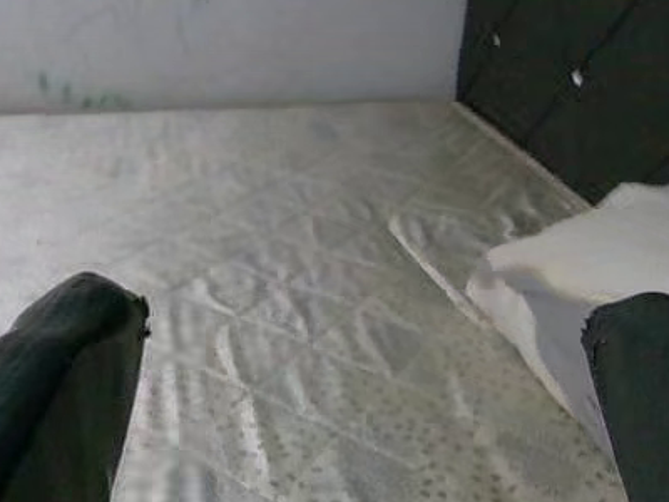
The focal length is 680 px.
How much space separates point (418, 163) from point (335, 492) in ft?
2.32

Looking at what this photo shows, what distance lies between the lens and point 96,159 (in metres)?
1.10

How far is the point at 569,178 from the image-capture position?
42.60 inches

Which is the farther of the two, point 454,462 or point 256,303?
point 256,303

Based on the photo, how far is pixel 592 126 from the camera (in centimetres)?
102.2

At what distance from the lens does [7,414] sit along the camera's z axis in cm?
6.4

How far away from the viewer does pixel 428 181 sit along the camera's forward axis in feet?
3.58

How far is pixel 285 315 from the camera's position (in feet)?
2.48

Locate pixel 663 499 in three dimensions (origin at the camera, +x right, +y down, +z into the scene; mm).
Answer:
(41, 31, 85)

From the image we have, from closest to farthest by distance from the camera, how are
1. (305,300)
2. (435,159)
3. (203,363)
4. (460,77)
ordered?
(203,363) < (305,300) < (435,159) < (460,77)

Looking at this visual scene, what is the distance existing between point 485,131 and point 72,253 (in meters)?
0.78

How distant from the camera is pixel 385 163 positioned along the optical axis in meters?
1.14

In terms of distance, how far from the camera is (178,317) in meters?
0.74

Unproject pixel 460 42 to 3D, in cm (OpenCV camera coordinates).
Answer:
(25.2, -41.6, 139.5)

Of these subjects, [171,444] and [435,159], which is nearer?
[171,444]

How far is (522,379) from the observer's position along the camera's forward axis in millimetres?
690

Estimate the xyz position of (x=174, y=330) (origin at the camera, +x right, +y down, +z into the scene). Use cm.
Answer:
(-17.0, 8.5, 71.9)

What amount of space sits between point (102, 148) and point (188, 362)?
0.59 meters

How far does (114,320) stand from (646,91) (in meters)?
0.96

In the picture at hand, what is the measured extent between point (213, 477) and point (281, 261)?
35.3cm

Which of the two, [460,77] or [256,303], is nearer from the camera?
[256,303]

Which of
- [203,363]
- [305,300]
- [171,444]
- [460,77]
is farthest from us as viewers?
[460,77]

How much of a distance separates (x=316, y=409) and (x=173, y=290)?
252 millimetres
